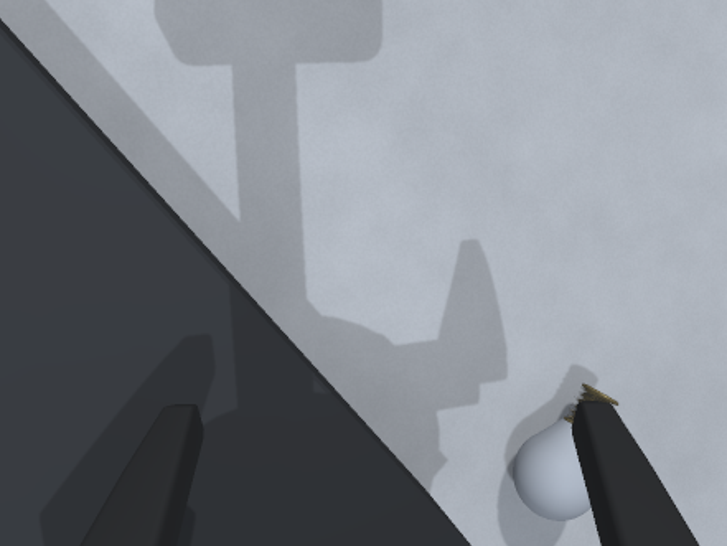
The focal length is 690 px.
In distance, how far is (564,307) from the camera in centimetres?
20.9

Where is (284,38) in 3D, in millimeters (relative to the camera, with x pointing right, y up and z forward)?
(-20, 60, 178)

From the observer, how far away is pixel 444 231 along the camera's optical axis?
19.6cm

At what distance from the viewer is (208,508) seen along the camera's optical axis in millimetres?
145

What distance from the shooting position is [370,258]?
191 millimetres

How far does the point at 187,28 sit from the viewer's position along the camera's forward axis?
0.17 m

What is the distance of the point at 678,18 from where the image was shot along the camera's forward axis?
0.21 meters

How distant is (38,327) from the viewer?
0.433ft

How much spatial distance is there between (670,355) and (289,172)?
0.443 ft

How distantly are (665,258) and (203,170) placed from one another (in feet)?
0.47

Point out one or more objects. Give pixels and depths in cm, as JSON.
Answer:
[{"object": "bulb", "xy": [554, 469], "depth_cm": 19.0}, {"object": "box", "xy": [73, 362], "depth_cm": 13.4}]

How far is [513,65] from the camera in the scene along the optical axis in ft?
0.64

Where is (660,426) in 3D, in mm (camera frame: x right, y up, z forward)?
(96, -50, 223)
